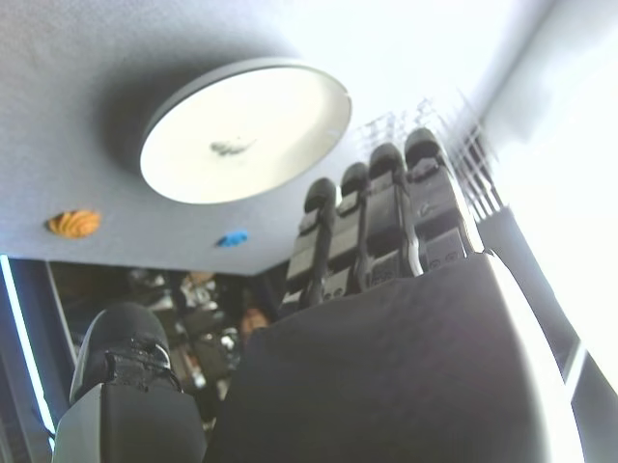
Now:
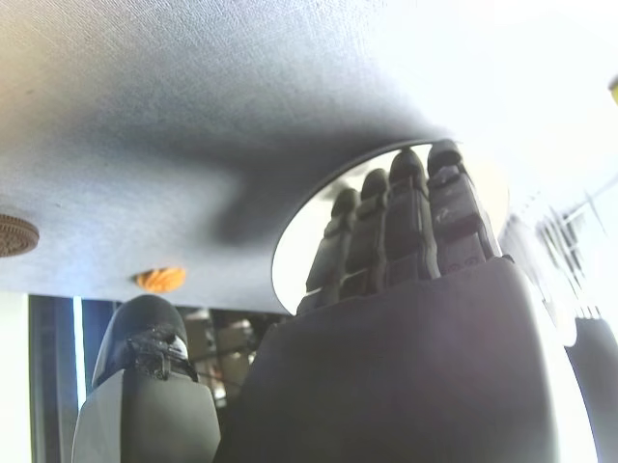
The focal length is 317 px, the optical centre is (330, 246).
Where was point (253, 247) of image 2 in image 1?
hidden
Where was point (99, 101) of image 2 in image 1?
out of view
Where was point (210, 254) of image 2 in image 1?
[117, 189]
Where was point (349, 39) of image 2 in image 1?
out of view
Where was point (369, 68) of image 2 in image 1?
out of view
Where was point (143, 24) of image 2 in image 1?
out of view
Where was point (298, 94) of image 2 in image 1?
out of view
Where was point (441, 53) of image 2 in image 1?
out of view
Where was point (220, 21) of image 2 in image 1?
out of view
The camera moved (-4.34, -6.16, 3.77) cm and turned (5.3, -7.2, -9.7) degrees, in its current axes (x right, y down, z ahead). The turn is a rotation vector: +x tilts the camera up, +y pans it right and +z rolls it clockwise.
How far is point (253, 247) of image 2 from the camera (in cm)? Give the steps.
Same point in image 1: hidden, so can't triangulate
Estimated depth ≈ 30.4 cm
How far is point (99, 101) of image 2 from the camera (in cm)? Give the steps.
Same point in image 1: out of view, so can't triangulate
Estimated depth ≈ 10.9 cm
